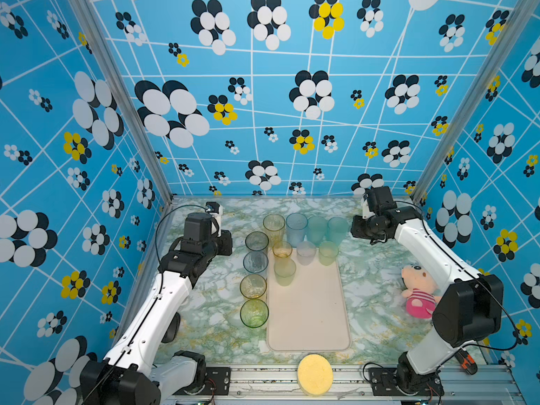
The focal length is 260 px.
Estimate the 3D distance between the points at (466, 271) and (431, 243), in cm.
8.0
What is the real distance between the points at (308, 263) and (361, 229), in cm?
28.5
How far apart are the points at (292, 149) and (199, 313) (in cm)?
72.4
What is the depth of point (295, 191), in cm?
125.3
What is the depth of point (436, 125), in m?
0.989
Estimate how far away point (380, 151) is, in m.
1.079
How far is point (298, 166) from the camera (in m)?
1.145
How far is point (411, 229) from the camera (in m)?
0.578
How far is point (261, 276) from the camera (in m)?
0.817
